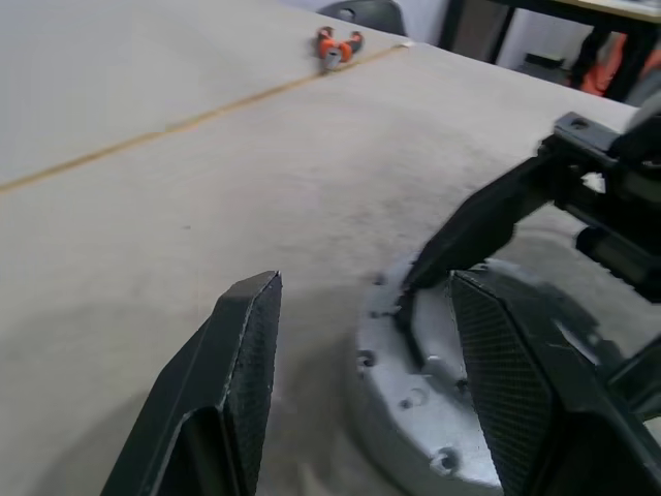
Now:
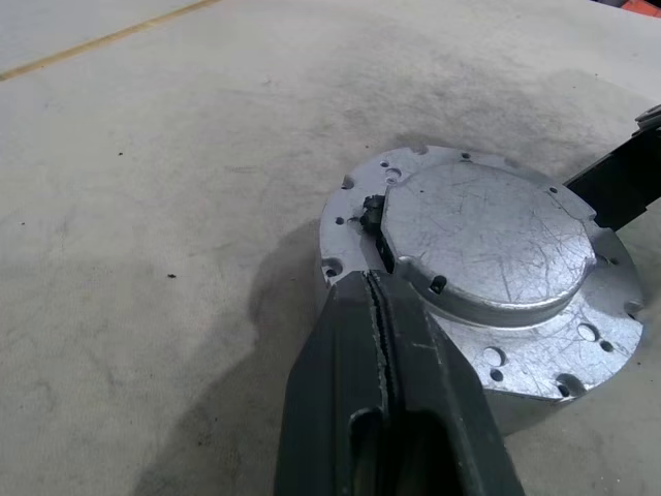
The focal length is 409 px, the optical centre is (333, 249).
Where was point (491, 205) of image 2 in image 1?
hidden
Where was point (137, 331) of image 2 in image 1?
hidden
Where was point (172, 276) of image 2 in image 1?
hidden
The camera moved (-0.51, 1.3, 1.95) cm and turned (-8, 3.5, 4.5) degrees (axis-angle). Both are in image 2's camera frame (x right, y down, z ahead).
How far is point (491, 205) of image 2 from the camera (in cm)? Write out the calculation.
In image 1: hidden, so can't triangulate
Depth: about 11.8 cm
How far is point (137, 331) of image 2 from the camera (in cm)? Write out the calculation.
In image 1: hidden, so can't triangulate
Depth: about 12.4 cm
